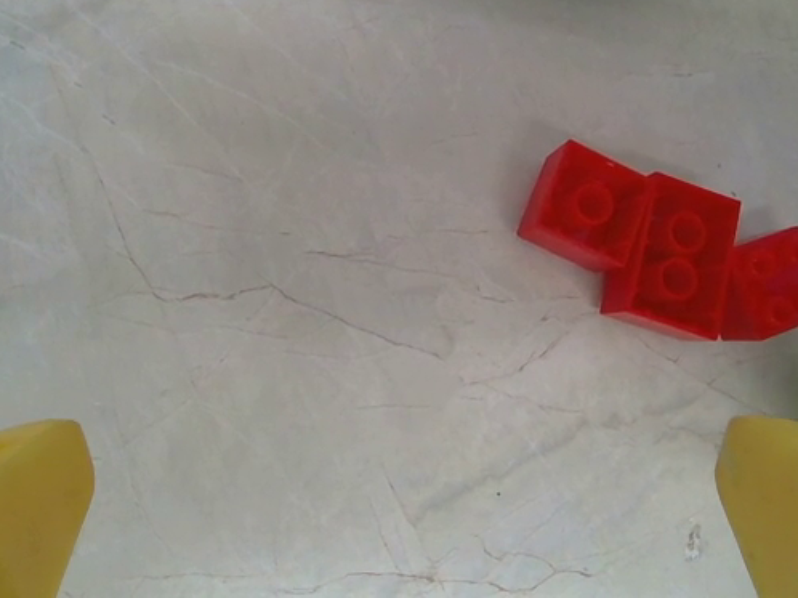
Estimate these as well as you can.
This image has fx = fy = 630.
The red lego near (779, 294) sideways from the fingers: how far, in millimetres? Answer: right 126
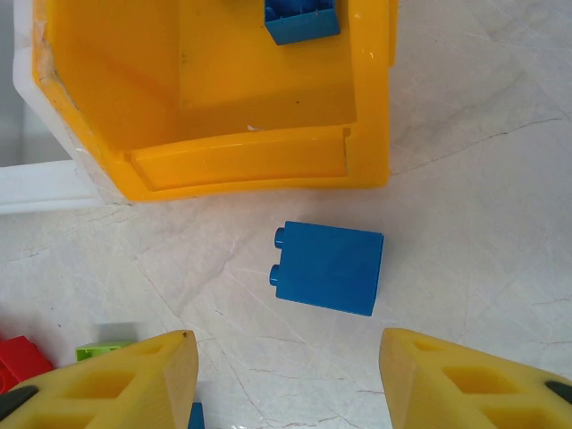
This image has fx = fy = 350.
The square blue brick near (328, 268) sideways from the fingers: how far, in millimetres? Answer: right 16
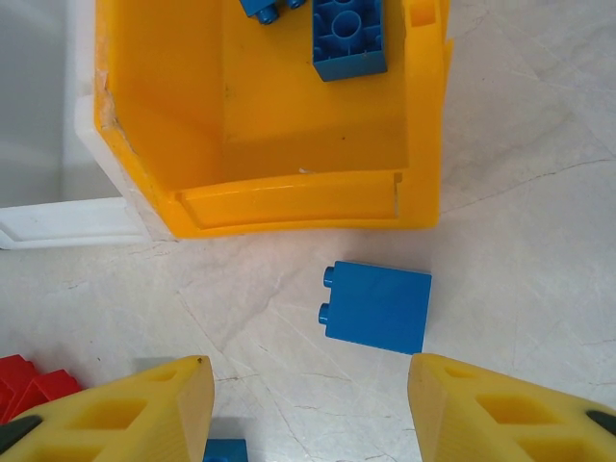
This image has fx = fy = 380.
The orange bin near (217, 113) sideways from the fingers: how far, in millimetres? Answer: left 48
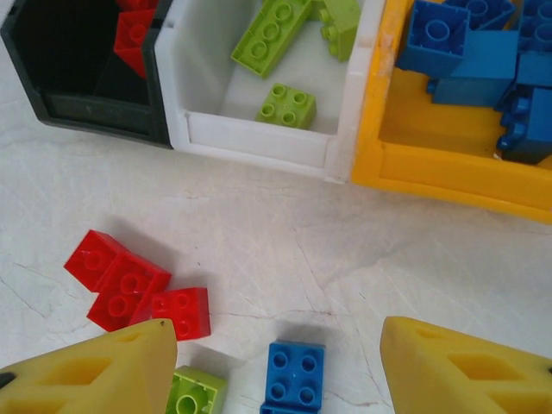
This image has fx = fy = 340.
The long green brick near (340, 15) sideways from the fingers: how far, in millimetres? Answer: right 43
